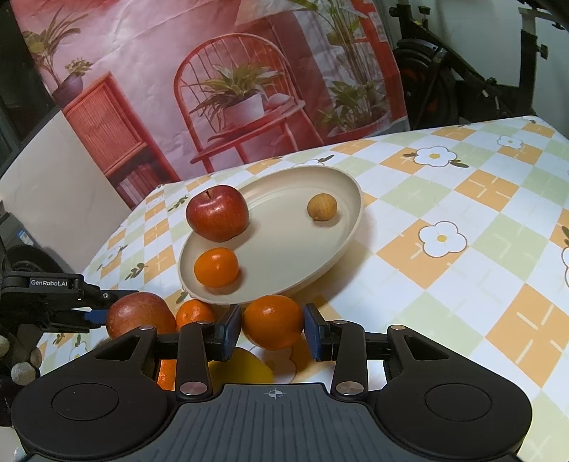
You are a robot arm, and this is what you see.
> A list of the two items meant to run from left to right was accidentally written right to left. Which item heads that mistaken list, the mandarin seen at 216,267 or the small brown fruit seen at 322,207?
the small brown fruit
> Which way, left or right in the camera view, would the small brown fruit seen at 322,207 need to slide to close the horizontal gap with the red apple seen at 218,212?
left
